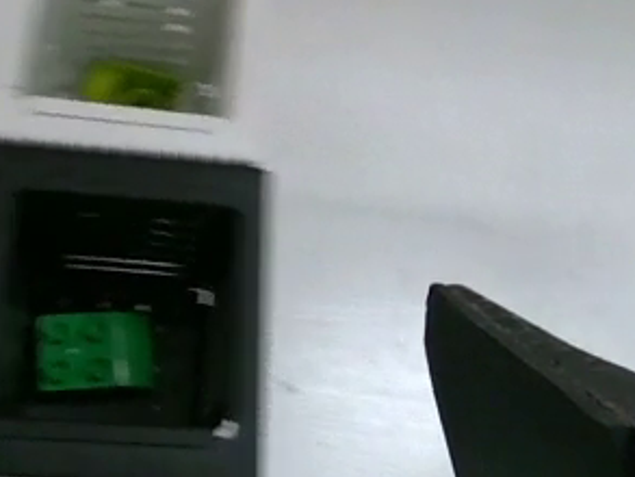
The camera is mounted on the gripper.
> How far from the camera would you say the yellow-green lego at (133, 83) is?
About 38.7 cm.
> what depth is the sorted green lego at (92, 350) at
About 34.1 cm.
> is the camera less than 60 cm away from the rack at (250, 308)
(yes/no)
Yes.
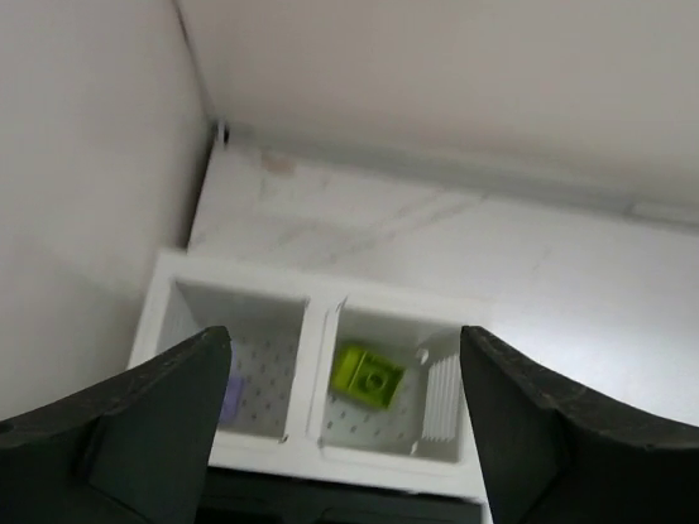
> How far from the camera would you say the yellow-green brick at (365, 374) is?
About 34.7 cm.
> what depth is the spot at (338, 34) at
About 34.2 cm.
> is the camera less than 10 cm away from the spot at (467, 304)
(yes/no)
No.
